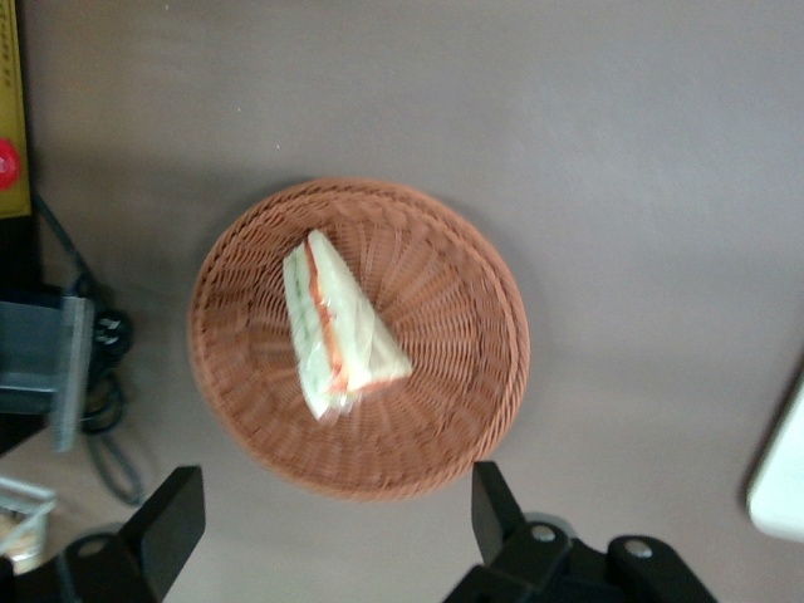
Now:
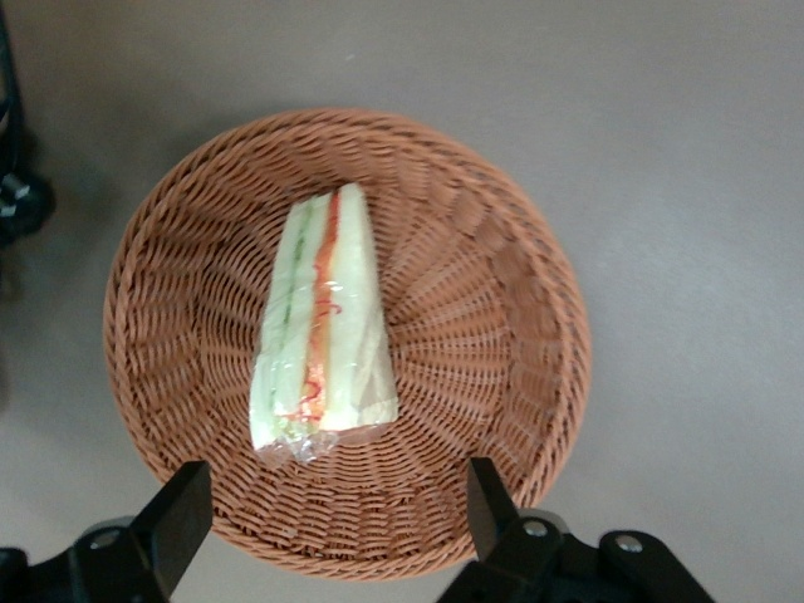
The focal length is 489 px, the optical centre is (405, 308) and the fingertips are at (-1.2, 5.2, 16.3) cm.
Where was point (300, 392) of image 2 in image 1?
[329, 375]
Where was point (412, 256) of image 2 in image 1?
[375, 259]
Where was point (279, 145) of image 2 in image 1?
[257, 228]
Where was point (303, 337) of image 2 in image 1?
[319, 341]
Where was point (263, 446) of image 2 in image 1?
[321, 415]
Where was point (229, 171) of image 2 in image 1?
[234, 257]
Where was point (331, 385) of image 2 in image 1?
[345, 363]
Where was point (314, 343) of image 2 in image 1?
[327, 342]
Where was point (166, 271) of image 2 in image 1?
[223, 339]
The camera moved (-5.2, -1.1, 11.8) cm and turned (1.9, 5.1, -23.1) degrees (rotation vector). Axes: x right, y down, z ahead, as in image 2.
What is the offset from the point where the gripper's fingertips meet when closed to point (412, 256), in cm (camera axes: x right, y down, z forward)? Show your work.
In image 1: (375, 259)
Lens distortion: small
With the camera's turn undone = (375, 259) rotated by (-1.9, -5.1, 23.1) degrees = (351, 258)
Parallax in x = 351 - 412 = -61 px
Pixels from centre = 351 - 405 = -54 px
Depth = (focal length * move right - pixels from centre * move ahead) / parallax = (489 * (-5.2) - (-54) * 11.8) / (-61) = (-2542.8 - (-637.2)) / (-61) = -1905.6 / (-61) = 31.2 cm
Right of the camera = (x - centre x) * depth / focal length = (412 - 405) * 31.2 / 489 = 0.4 cm
Down from the camera = (y - centre y) * depth / focal length = (256 - 308) * 31.2 / 489 = -3.3 cm
Offset = (right, down, depth) - fingertips = (0.4, -3.3, 31.2) - (-1.2, 5.2, 16.3) = (1.6, -8.5, 14.9) cm
Would closing now pinch that exact spot? no
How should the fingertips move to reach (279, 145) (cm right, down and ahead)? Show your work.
In image 1: (257, 228)
Lens distortion: small
With the camera's turn undone = (257, 228) rotated by (-1.9, -5.1, 23.1) degrees = (252, 181)
Parallax in y = 181 - 145 = 36 px
Pixels from centre = 181 - 308 = -127 px
Depth = (focal length * move down - pixels from centre * move ahead) / parallax = (489 * (-1.1) - (-127) * 11.8) / 36 = (-537.9 - (-1498.6)) / 36 = 960.7 / 36 = 26.7 cm
Right of the camera = (x - centre x) * depth / focal length = (279 - 405) * 26.7 / 489 = -6.9 cm
Down from the camera = (y - centre y) * depth / focal length = (145 - 308) * 26.7 / 489 = -8.9 cm
Offset = (right, down, depth) - fingertips = (-6.9, -8.9, 26.7) - (-1.2, 5.2, 16.3) = (-5.7, -14.1, 10.4) cm
Would closing now pinch that exact spot? no
